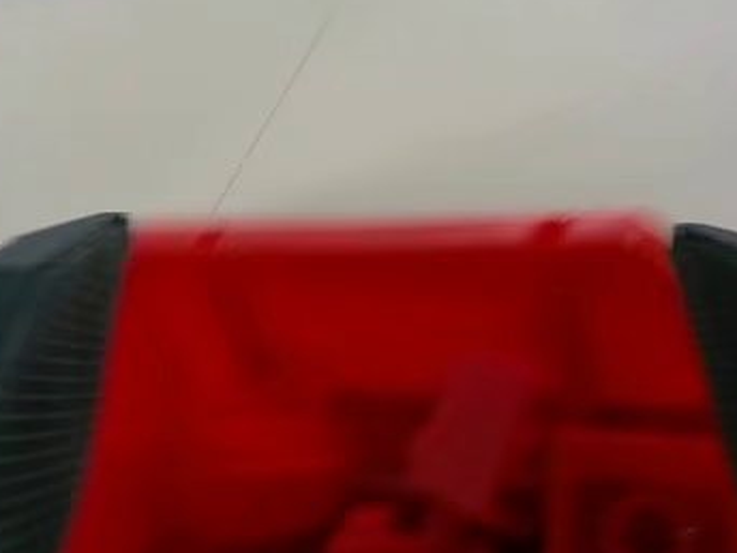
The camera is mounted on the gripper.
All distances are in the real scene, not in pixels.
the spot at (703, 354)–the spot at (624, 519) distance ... 8.4 centimeters.
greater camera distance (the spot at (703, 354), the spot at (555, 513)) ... The spot at (555, 513).
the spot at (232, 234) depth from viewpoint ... 21.9 centimeters.
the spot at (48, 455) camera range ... 7.6 centimeters.
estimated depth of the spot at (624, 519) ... 17.2 centimeters.
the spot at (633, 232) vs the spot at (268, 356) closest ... The spot at (633, 232).
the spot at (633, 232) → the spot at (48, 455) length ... 13.2 centimeters.
